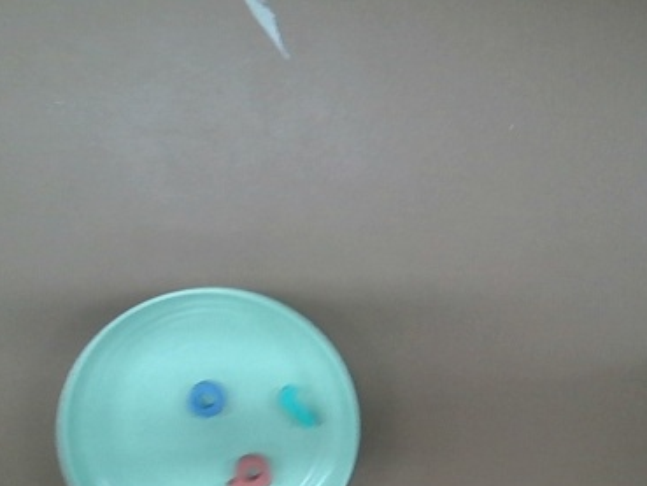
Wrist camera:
pixel of the green plate: (142,464)
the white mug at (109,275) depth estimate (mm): No white mug in this image
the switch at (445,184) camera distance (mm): Switch not visible
